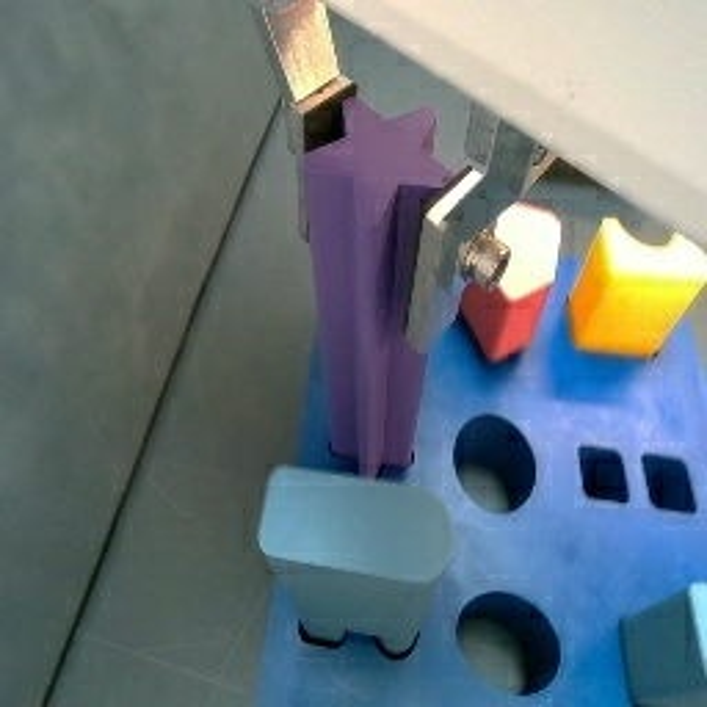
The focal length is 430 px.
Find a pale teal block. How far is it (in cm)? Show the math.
Pixel: (354, 550)
Opposite edges: (261, 542), (439, 578)
Size in pixels = √((439 - 261)² + (578 - 542)²) = 182 px
True size ≈ 4.9 cm
Depth = focal length × true size / size in pixels = 430 × 4.9 / 182 = 11.6 cm
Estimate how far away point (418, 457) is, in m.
0.24
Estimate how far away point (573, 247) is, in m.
0.36
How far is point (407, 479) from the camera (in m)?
0.23
